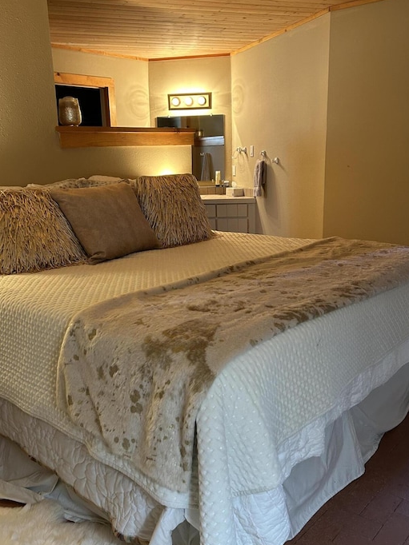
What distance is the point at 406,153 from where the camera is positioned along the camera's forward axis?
376cm

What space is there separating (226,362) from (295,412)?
306 millimetres

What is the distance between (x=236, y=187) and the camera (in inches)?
207

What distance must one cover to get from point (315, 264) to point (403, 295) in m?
0.36

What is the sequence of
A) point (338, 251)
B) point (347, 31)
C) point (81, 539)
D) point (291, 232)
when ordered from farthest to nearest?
point (291, 232)
point (347, 31)
point (338, 251)
point (81, 539)

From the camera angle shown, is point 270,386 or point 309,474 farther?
point 309,474

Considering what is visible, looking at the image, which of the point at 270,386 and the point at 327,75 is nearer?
the point at 270,386

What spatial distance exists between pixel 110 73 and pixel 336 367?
4.48m

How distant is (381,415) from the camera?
2102 mm

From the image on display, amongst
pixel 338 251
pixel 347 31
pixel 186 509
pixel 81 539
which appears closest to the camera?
pixel 186 509

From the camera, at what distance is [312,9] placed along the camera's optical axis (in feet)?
13.1

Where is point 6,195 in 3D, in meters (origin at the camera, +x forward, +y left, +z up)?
(2.15, 0.88, 0.34)

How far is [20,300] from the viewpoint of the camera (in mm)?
1678

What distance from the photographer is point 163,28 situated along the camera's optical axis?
166 inches

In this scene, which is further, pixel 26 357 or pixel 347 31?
pixel 347 31

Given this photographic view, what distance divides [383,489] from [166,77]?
15.4 feet

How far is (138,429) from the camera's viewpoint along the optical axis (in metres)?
1.27

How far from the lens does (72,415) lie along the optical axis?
4.62 feet

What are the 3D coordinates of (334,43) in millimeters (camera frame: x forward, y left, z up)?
(3981, -1057, 1869)

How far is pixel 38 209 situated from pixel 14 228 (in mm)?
156

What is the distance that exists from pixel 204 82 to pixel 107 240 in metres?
3.60

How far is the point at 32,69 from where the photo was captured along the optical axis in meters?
2.85

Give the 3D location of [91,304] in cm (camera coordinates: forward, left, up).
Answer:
(156, 36, -10)
